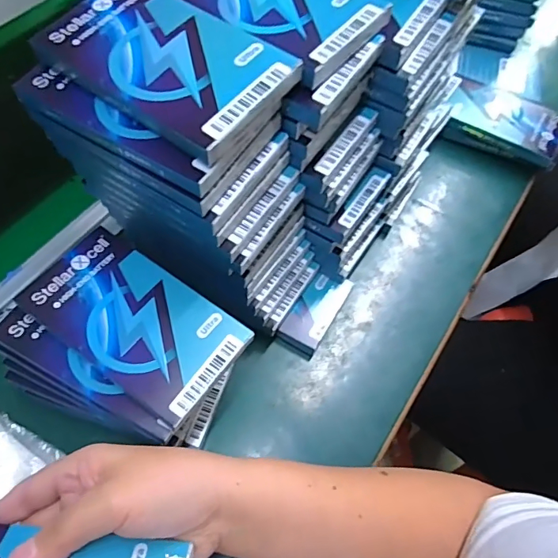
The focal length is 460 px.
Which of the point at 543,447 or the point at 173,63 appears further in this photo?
the point at 543,447

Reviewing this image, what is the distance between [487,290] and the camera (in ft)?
2.554

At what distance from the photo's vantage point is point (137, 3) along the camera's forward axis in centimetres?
27.7

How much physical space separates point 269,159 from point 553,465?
49.7cm

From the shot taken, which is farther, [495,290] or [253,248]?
[495,290]

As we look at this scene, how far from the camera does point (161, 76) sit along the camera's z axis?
247 mm

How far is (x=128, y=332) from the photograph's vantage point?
0.901 feet

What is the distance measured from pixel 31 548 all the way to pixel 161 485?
71mm

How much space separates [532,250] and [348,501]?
598mm

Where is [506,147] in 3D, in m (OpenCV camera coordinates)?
(0.238, -0.135, 0.522)

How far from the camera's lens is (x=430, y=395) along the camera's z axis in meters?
0.642

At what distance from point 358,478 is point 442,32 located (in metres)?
0.304

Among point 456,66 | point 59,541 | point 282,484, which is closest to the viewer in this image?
point 59,541

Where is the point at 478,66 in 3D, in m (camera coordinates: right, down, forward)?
(0.239, -0.254, 0.608)

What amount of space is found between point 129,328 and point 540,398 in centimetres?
49.3

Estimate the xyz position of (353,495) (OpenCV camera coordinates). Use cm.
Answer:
(4.3, 12.7, 25.9)

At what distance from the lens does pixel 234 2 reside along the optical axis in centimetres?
29.0

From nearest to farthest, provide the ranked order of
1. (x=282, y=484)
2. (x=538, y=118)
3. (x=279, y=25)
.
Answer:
(x=282, y=484), (x=279, y=25), (x=538, y=118)

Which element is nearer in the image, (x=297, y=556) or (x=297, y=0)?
(x=297, y=556)

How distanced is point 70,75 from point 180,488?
0.235 meters

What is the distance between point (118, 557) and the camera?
0.213 metres

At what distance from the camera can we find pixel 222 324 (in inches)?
11.32

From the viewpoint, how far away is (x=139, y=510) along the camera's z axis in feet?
0.678
